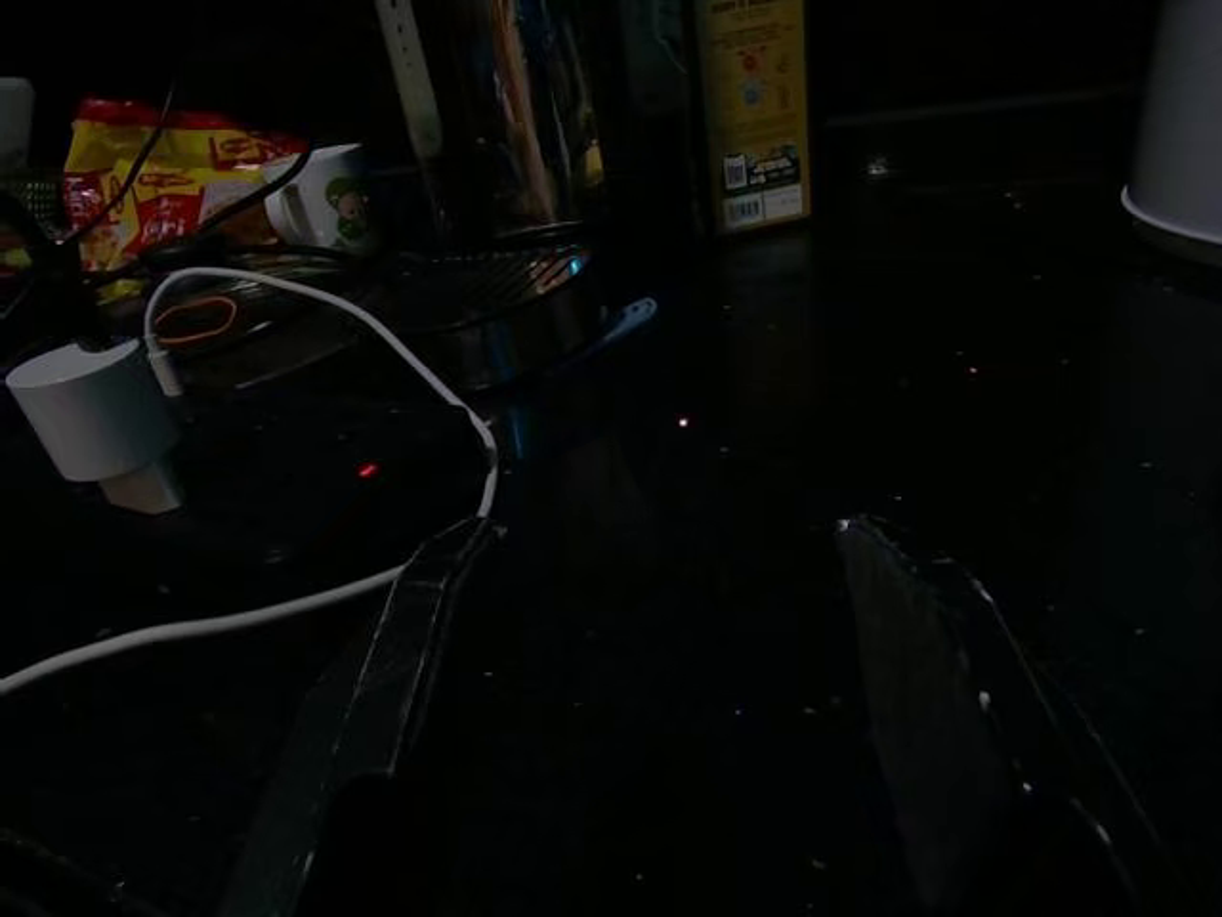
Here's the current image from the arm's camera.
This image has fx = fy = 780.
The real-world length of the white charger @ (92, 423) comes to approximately 55 mm.
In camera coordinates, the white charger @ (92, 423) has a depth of 229 mm.
